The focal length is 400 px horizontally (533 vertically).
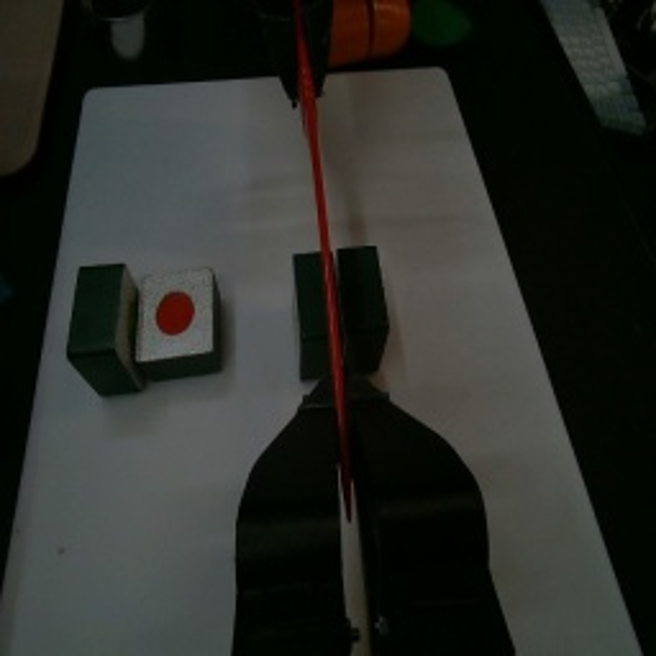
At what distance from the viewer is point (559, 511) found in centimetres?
17.7

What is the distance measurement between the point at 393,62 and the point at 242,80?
117mm

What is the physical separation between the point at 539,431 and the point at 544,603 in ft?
0.190

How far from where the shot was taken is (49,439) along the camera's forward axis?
18.1cm

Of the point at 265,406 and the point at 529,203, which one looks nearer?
the point at 265,406

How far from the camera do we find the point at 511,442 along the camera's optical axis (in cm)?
18.9

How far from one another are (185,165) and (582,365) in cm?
25.0

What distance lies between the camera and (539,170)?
0.879 ft

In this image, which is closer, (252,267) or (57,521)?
(57,521)

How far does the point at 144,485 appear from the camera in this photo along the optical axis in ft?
0.574

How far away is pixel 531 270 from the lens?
233mm

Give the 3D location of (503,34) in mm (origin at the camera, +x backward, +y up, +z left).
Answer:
(-333, 188, -148)

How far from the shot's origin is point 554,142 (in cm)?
28.0

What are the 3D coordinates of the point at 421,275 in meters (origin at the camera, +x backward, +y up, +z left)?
(-0.227, 0.023, -0.053)

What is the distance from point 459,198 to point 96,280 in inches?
8.20

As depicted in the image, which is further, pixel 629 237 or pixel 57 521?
pixel 629 237

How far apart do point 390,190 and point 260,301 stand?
0.101 metres

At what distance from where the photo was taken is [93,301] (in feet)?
0.559

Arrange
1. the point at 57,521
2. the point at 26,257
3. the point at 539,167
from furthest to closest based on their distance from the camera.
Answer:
the point at 539,167, the point at 26,257, the point at 57,521

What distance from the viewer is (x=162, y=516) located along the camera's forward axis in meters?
0.170

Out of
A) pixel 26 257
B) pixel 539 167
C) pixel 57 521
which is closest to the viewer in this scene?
pixel 57 521

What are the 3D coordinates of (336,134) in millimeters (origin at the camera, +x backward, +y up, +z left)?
(-270, 100, -5)

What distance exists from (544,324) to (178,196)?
223mm
